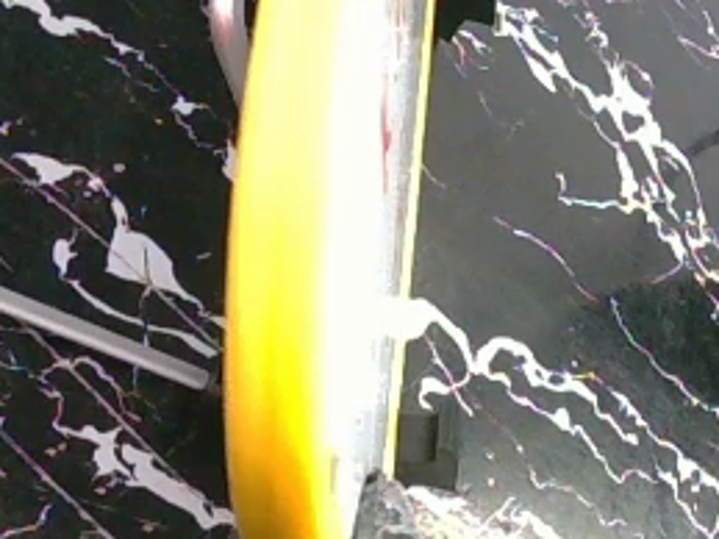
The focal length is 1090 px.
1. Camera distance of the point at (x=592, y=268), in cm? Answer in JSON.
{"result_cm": 38.1}
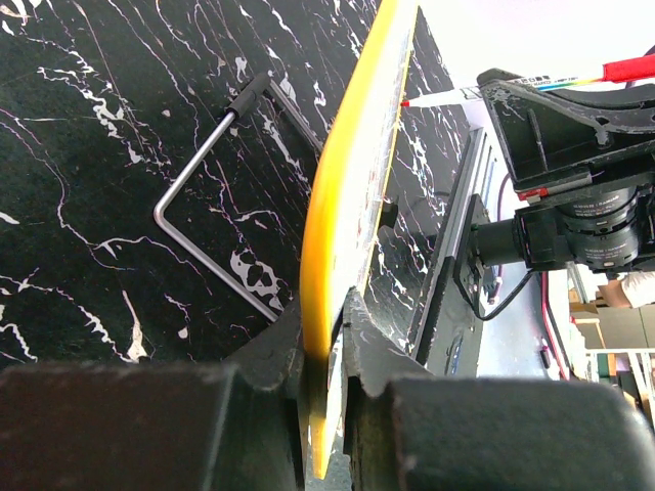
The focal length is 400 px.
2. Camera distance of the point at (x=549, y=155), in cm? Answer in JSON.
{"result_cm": 29.0}
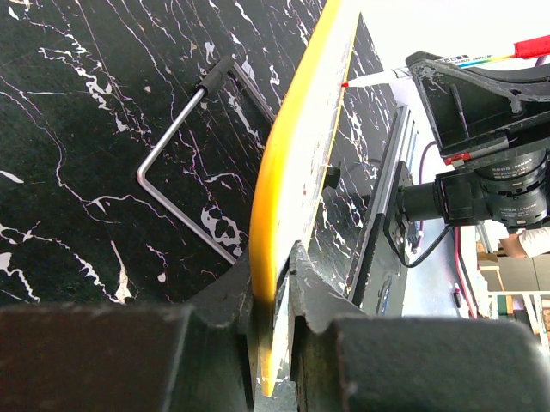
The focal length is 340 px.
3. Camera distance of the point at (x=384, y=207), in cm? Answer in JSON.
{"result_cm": 53.1}
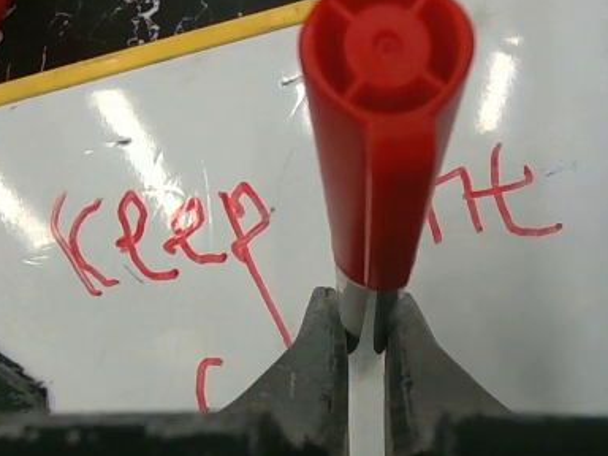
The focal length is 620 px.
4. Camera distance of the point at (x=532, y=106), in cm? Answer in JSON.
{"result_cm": 17.6}
